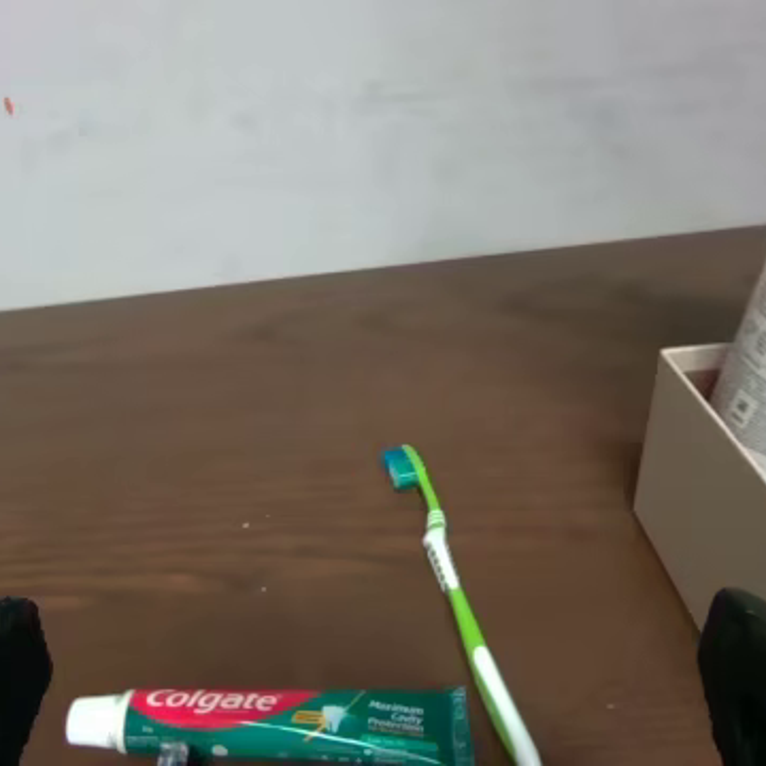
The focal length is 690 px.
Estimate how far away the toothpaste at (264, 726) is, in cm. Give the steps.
Actual span ~ 14.8 cm
Opposite edges: (67, 726), (467, 726)
Span in pixels = 467 - 67 = 400 px
Distance = focal length * actual span / span in pixels = 690 * 14.8 / 400 = 25.5 cm
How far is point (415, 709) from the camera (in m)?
0.246
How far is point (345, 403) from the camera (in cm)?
44.7
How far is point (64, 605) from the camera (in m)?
0.325
